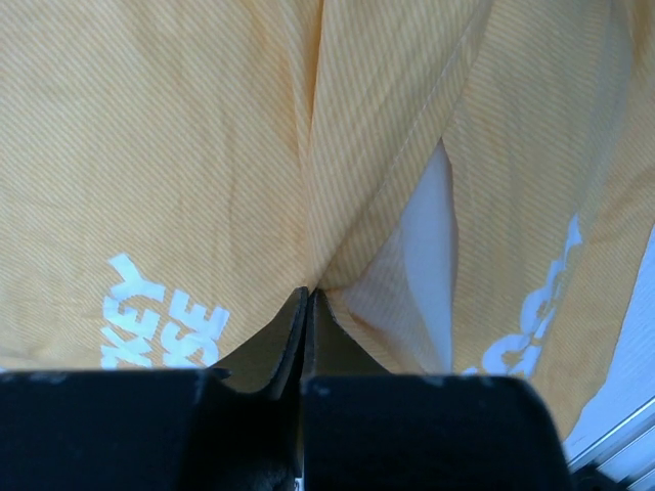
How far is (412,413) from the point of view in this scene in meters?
0.031

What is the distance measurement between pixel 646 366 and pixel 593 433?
0.074 metres

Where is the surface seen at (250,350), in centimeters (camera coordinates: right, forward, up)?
(-1.6, 8.8, -2.2)

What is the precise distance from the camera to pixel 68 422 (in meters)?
0.031

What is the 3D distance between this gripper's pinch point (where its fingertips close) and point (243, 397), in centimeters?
10.9

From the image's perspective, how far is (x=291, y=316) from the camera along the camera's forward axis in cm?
11.2

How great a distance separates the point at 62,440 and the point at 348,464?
2.2cm

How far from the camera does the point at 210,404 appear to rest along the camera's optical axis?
0.036m

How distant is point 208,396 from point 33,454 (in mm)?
13

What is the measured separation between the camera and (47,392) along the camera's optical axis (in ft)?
0.106

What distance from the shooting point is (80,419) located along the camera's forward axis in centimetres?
3.1

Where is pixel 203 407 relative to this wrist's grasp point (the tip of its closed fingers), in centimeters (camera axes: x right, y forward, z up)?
(-0.5, -11.5, 0.4)

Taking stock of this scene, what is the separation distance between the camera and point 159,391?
3.2 centimetres

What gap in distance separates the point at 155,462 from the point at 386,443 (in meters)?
0.017

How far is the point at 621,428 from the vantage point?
0.318 metres

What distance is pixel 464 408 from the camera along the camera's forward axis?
31mm

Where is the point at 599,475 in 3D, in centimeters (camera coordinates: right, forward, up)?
(23.2, 33.8, -19.1)

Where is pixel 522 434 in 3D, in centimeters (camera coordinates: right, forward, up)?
(1.5, 3.0, -1.4)

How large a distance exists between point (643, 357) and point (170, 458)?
0.365m
